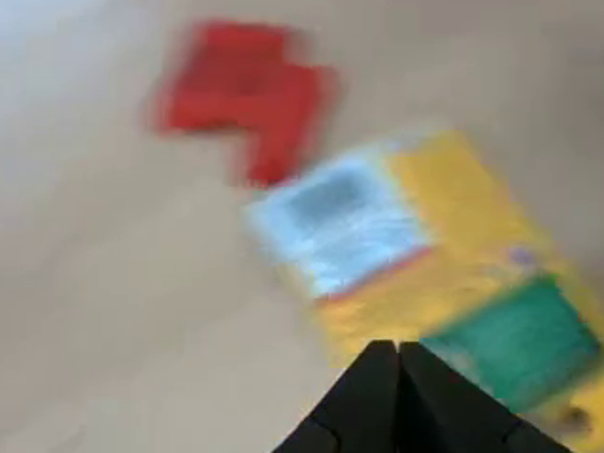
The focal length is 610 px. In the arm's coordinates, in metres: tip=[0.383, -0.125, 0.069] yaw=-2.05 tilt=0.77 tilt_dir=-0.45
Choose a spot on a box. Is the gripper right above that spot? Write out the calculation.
Box: at (452, 301)
Where the gripper would land: (378, 430)
Gap right in the image ~ 0.022 m
Gap up in the image ~ 0.034 m
Image right, in the arm's axes = (cos(yaw), sin(yaw)) = (cos(-2.05), sin(-2.05)) = (-0.461, -0.887)
Image up, in the arm's axes = (-sin(yaw), cos(yaw)) = (0.887, -0.461)
Move = gap right * image right + gap up * image up = 0.022 * (-0.461, -0.887) + 0.034 * (0.887, -0.461) = (0.020, -0.035) m
New position = tip + move = (0.383, -0.125) + (0.020, -0.035) = (0.403, -0.160) m
Length of the move = sqrt(0.020**2 + (-0.035)**2) = 0.040 m
Lined up (within 0.02 m)? 0.040 >= 0.02, so no
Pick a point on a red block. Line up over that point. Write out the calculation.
Red block: at (238, 89)
Where the gripper would land: (378, 430)
Gap right in the image ~ -0.047 m
Gap up in the image ~ 0.120 m
Image right, in the arm's axes = (cos(yaw), sin(yaw)) = (cos(-2.05), sin(-2.05)) = (-0.461, -0.887)
Image up, in the arm's axes = (-sin(yaw), cos(yaw)) = (0.887, -0.461)
Move = gap right * image right + gap up * image up = -0.047 * (-0.461, -0.887) + 0.120 * (0.887, -0.461) = (0.128, -0.014) m
New position = tip + move = (0.383, -0.125) + (0.128, -0.014) = (0.511, -0.139) m
Length of the move = sqrt(0.128**2 + (-0.014)**2) = 0.129 m
Lined up already (within 0.02 m)? 0.129 >= 0.02, so no
